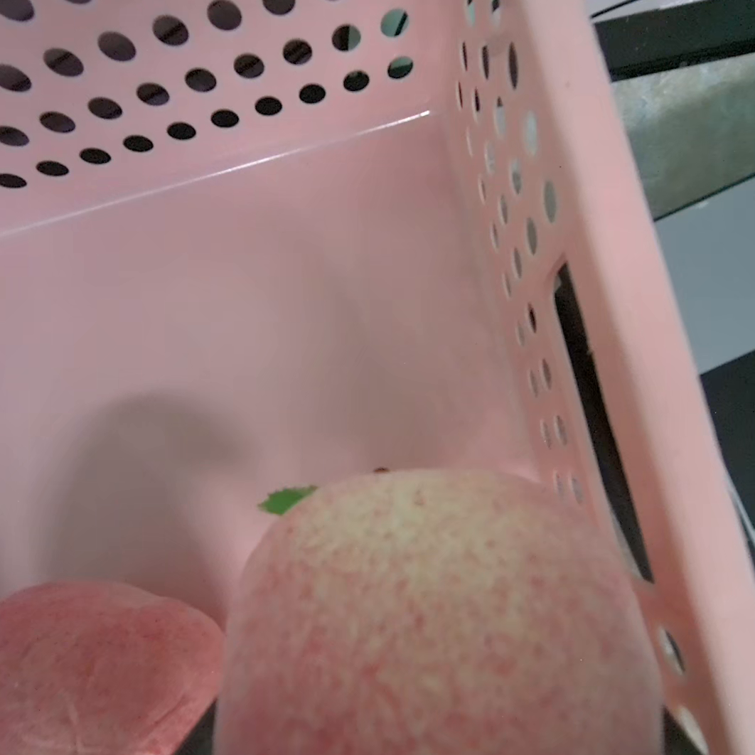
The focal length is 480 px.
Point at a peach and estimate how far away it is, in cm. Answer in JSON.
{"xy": [440, 693], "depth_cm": 5.8}
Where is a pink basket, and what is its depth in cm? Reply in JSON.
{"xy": [165, 245], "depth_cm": 17.1}
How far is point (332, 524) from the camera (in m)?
0.07
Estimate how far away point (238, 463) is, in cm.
16.4
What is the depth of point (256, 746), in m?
0.06
